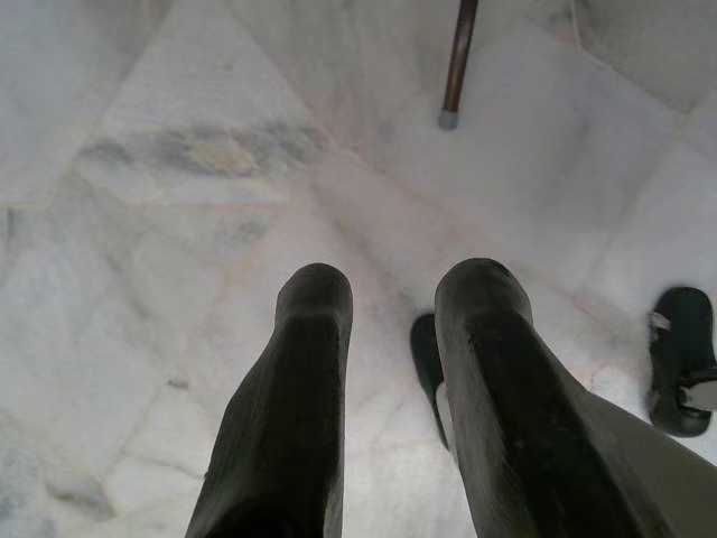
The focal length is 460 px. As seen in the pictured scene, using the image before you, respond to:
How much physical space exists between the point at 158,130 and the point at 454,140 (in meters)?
0.427

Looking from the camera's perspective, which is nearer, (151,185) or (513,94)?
(513,94)

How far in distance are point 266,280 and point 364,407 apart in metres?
0.225

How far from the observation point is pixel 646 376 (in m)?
0.599

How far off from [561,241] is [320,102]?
1.252 ft

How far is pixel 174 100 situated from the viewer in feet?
2.156

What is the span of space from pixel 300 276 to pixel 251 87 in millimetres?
619

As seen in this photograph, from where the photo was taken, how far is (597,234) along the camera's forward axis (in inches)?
23.65

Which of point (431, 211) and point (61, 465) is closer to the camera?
point (431, 211)

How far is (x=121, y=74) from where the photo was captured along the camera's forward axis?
2.192 ft

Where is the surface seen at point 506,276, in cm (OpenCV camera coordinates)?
(3.1, 0.2, 9.8)

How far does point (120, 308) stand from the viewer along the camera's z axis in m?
0.665

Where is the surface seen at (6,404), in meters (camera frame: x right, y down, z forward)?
(-0.543, 0.208, 0.682)

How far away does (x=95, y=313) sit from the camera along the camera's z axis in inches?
26.36

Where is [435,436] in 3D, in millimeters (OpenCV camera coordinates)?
(100, 233, 622)

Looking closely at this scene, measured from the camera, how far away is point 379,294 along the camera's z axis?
2.056 feet

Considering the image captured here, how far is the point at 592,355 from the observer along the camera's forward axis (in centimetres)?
60.4

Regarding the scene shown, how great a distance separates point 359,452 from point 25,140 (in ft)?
2.231

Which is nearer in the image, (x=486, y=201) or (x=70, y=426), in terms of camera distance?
(x=486, y=201)

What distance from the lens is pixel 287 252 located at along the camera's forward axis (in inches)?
25.13

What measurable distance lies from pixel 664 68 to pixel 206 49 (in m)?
0.633
